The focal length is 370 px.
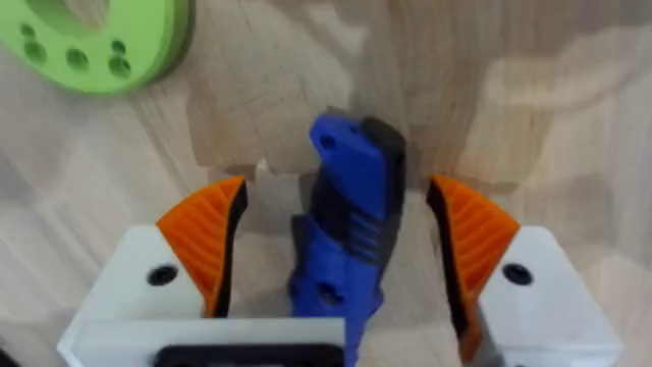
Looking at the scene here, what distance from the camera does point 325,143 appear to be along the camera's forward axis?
0.191 metres

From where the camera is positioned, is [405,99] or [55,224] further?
[55,224]

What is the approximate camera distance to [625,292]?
28.3cm

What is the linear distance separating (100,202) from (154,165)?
5.5 cm

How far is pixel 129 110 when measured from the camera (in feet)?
0.689

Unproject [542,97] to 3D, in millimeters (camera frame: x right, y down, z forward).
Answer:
(115, -44, 201)

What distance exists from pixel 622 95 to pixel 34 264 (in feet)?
1.337

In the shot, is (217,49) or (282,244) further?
(282,244)

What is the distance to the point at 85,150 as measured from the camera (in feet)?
0.751

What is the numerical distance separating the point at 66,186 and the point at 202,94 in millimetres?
121

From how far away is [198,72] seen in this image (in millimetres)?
198

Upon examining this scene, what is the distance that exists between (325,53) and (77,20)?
0.394 ft

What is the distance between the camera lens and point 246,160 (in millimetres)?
223

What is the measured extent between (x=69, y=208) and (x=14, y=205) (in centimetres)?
3.9

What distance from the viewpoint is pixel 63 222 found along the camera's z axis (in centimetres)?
25.9

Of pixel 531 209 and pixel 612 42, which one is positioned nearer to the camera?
pixel 612 42

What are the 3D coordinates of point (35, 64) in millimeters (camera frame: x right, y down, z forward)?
(-141, -54, 178)

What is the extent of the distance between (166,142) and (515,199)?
0.713 feet

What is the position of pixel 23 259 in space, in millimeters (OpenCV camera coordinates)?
(-231, 61, 281)

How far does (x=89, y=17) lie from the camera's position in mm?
179

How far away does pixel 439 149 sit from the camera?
0.712ft
